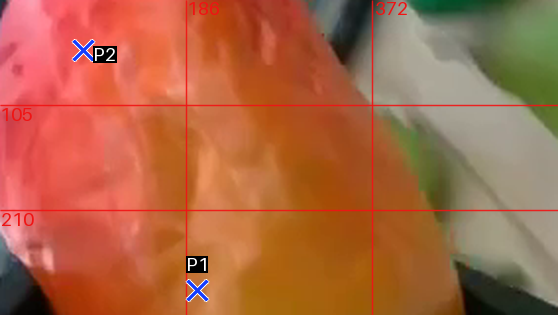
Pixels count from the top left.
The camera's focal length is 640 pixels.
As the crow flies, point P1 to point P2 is 3.5 centimetres.
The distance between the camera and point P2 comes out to 8.2 centimetres.
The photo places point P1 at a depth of 7.1 centimetres.
